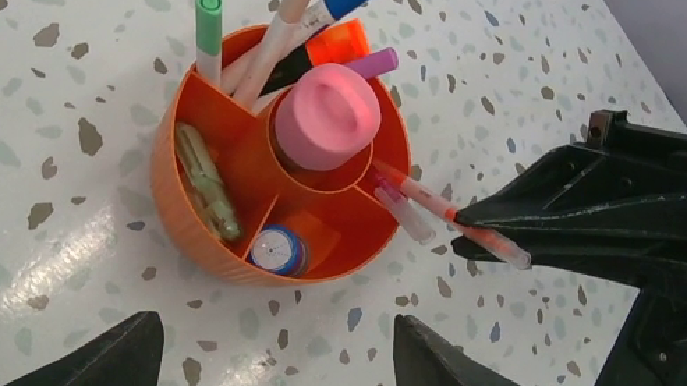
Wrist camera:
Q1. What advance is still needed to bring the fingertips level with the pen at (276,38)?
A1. ~19.0 centimetres

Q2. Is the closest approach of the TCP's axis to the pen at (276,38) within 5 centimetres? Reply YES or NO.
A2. YES

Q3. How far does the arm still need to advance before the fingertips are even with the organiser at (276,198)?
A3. ~13.1 centimetres

